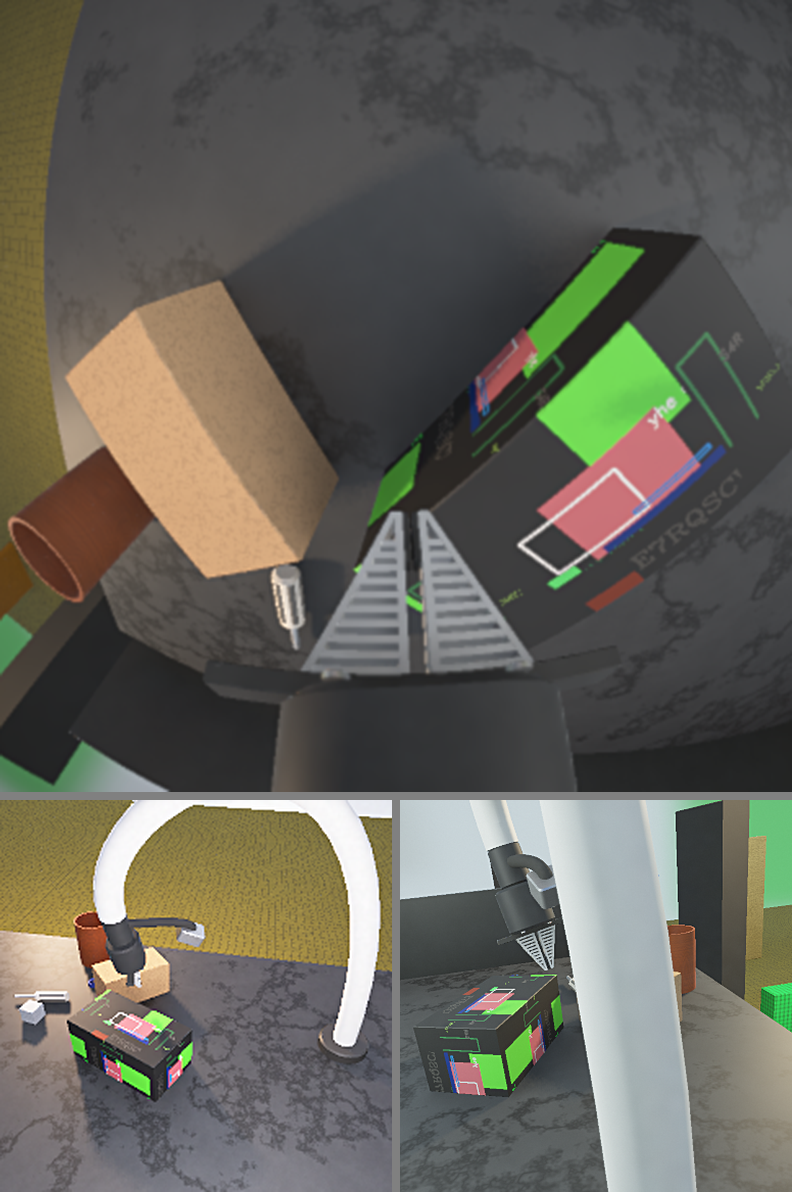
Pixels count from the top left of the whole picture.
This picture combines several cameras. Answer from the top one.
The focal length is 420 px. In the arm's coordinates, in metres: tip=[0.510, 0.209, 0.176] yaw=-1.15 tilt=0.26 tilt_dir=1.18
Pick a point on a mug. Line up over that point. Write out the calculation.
Mug: pixel (80, 525)
Where the gripper would land: (433, 381)
Offset right in the picture ≈ -0.221 m
Offset up in the picture ≈ -0.090 m
Picture right, in the arm's axes = (cos(yaw), sin(yaw)) = (cos(-1.15), sin(-1.15)) = (0.408, -0.913)
Picture up, in the arm's axes = (-sin(yaw), cos(yaw)) = (0.913, 0.408)
Move = offset right · picture right + offset up · picture up = -0.221 · (0.408, -0.913) + (-0.090) · (0.913, 0.408) = (-0.172, 0.165) m
Target = tip + move = (0.510, 0.209) + (-0.172, 0.165) = (0.338, 0.374) m
Length of the move = √((-0.172)² + 0.165²) = 0.238 m
Already lined up (within 0.02 m)? 0.238 ≥ 0.02, so no
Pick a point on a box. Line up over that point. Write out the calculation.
Box: pixel (600, 436)
Where the gripper would land: (433, 381)
Offset right in the picture ≈ 0.062 m
Offset up in the picture ≈ 0.018 m, after correcting for the viewing angle (in raw pixels, the point is below the landing spot)
Picture right, in the arm's axes = (cos(yaw), sin(yaw)) = (cos(-1.15), sin(-1.15)) = (0.408, -0.913)
Picture up, in the arm's axes = (-sin(yaw), cos(yaw)) = (0.913, 0.408)
Move = offset right · picture right + offset up · picture up = 0.062 · (0.408, -0.913) + 0.018 · (0.913, 0.408) = (0.042, -0.049) m
Target = tip + move = (0.510, 0.209) + (0.042, -0.049) = (0.552, 0.160) m
Length of the move = √(0.042² + (-0.049)²) = 0.065 m
Already lined up (within 0.02 m)? 0.065 ≥ 0.02, so no
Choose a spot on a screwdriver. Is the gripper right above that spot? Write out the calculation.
Screwdriver: pixel (289, 598)
Where the gripper would land: (433, 381)
Offset right in the picture ≈ -0.093 m
Offset up in the picture ≈ -0.174 m
Picture right, in the arm's axes = (cos(yaw), sin(yaw)) = (cos(-1.15), sin(-1.15)) = (0.408, -0.913)
Picture up, in the arm's axes = (-sin(yaw), cos(yaw)) = (0.913, 0.408)
Move = offset right · picture right + offset up · picture up = -0.093 · (0.408, -0.913) + (-0.174) · (0.913, 0.408) = (-0.197, 0.014) m
Target = tip + move = (0.510, 0.209) + (-0.197, 0.014) = (0.313, 0.223) m
Length of the move = √((-0.197)² + 0.014²) = 0.197 m
Lined up (within 0.02 m)? 0.197 ≥ 0.02, so no
